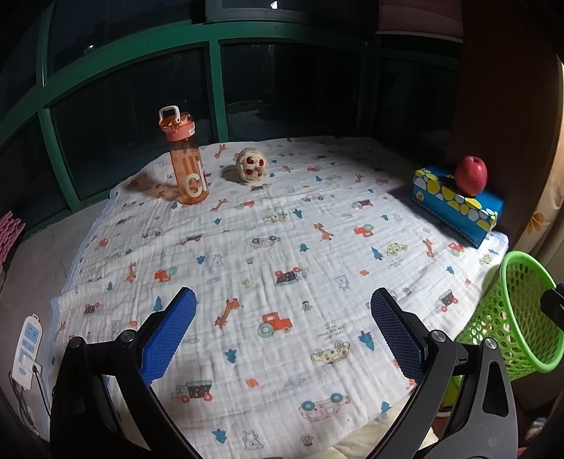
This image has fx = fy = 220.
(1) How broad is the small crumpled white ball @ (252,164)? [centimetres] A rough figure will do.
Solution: 8 centimetres.
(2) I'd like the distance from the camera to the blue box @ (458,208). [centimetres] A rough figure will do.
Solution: 35 centimetres.
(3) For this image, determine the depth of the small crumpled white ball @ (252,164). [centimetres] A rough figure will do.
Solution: 52 centimetres.
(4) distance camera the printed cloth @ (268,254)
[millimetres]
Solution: 363 millimetres.
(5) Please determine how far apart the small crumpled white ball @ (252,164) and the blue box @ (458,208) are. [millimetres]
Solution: 490 millimetres.
